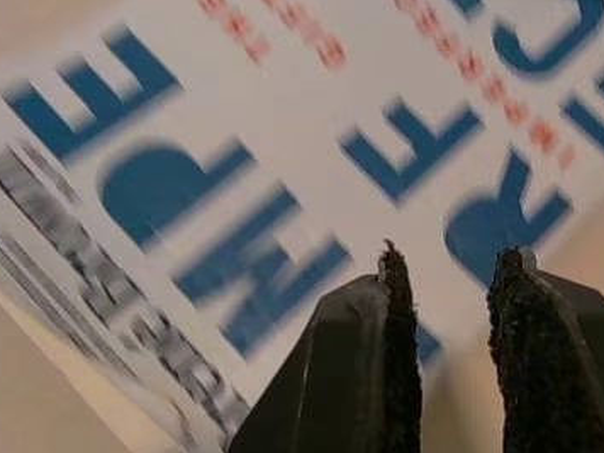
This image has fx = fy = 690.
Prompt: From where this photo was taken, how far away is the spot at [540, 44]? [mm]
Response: 200

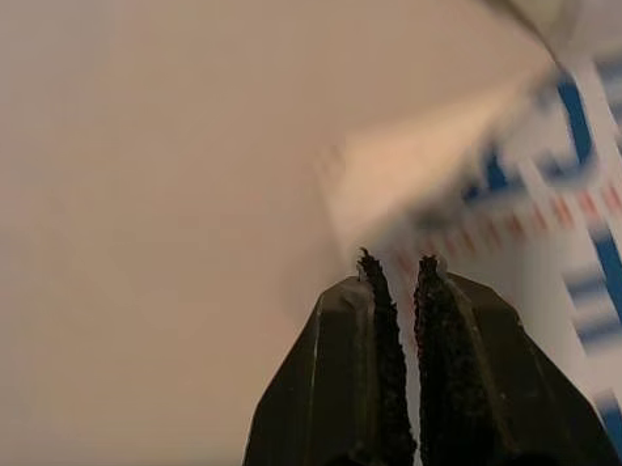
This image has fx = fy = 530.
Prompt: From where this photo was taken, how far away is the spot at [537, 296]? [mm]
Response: 189

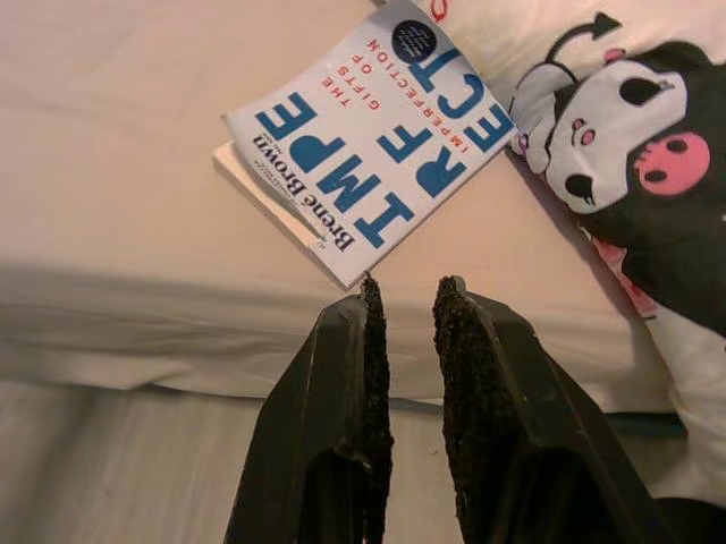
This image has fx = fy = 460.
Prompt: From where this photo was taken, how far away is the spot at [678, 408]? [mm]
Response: 308

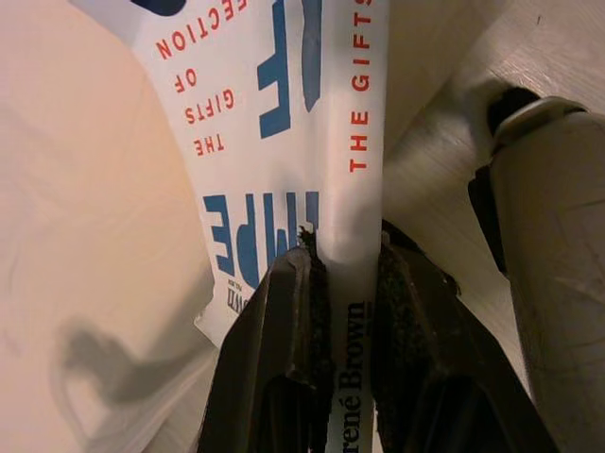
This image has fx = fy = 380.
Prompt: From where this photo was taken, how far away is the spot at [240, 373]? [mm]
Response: 62

